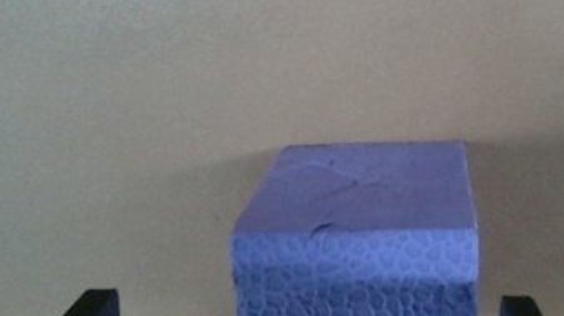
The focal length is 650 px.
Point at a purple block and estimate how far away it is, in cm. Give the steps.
Position in the image: (355, 238)
Edges: (237, 293), (475, 291)
Size in the image = sqrt((475 - 237)^2 + (293 - 291)^2) = 238 px
Physical size: about 5.5 cm
Depth = focal length * physical size / size in the image = 650 * 5.5 / 238 = 15.0 cm
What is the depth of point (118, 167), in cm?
21.7
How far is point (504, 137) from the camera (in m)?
0.199
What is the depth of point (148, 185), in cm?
21.7
